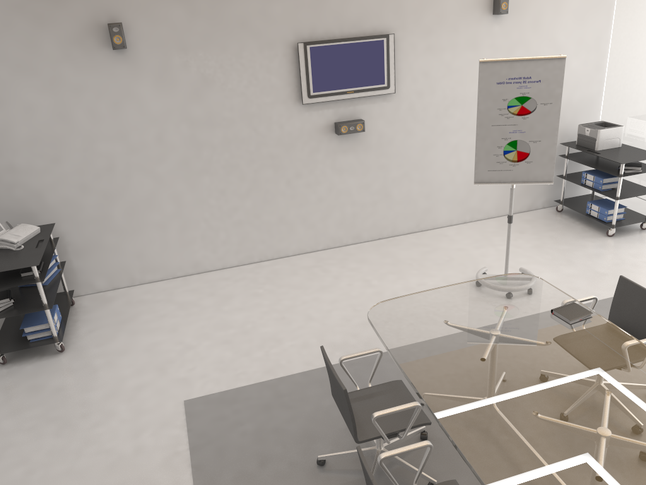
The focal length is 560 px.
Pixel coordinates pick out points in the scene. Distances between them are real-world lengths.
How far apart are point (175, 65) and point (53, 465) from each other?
3.49m

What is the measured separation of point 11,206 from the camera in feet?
17.2

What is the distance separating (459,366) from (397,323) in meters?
0.56

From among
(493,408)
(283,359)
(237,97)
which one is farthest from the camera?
(237,97)

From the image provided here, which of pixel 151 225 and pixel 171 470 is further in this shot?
pixel 151 225

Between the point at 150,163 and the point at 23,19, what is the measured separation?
1582 mm

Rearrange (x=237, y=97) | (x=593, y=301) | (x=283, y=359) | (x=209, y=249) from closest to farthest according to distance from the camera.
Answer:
(x=593, y=301) < (x=283, y=359) < (x=237, y=97) < (x=209, y=249)

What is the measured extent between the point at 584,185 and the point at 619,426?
440 cm

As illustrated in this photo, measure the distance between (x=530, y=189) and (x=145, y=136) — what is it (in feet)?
15.0

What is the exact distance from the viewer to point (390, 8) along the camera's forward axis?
559 cm

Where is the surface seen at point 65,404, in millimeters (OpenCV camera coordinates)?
(-1920, 1208, 4178)

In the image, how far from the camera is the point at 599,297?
504cm

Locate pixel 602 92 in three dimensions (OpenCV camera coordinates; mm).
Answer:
(3338, -1792, 6690)

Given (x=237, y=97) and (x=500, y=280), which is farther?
(x=237, y=97)

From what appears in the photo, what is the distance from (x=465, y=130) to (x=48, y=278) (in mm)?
4594

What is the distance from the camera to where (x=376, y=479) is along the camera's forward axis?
10.9 ft

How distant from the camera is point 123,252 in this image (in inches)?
225

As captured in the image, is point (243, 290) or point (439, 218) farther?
point (439, 218)

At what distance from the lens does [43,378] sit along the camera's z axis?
14.7 ft

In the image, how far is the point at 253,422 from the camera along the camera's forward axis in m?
3.86

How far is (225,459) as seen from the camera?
356 cm

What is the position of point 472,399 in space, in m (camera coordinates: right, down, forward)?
(0.76, 0.80, 2.85)

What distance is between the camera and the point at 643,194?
19.8 feet
